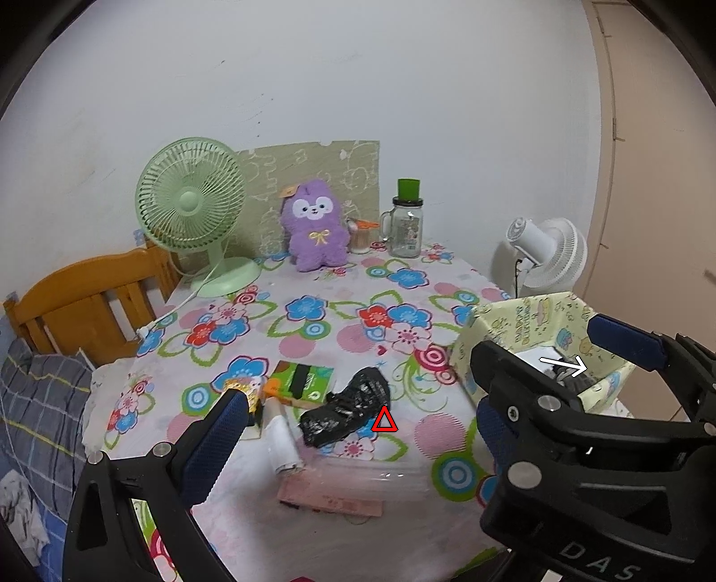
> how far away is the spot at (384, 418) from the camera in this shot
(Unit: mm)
Approx. 289 millimetres
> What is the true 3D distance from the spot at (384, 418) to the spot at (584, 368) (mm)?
Approx. 294 millimetres
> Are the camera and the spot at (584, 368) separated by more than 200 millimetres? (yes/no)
Yes
